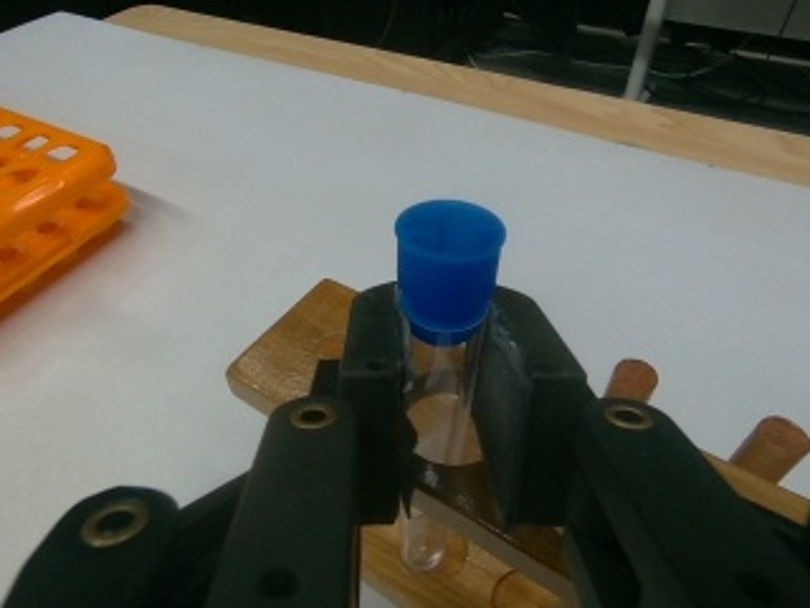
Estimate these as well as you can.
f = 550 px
Seen from the camera, the blue cap at pixel x=449, y=234 lies at a depth of 3 inches.
